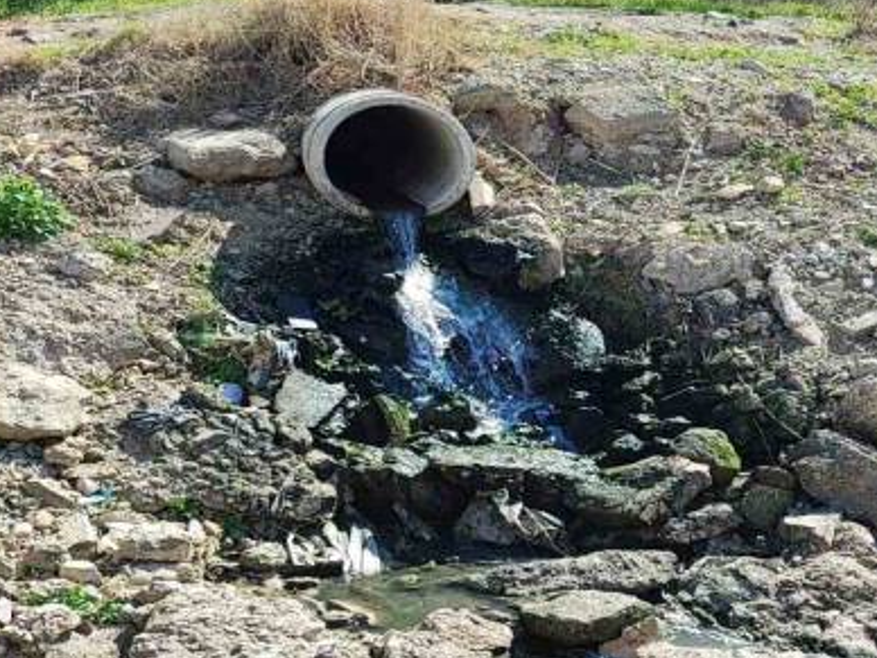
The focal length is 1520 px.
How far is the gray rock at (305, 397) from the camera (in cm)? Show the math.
Opposite edges: (277, 390), (337, 411)
Actual size ≈ 27.2 cm
Apparent size = √((337 − 277)² + (411 − 390)²) = 64 px
Distance from the camera = focal length × actual size ÷ apparent size = 1520 × 27.2 ÷ 64 = 646.0 cm
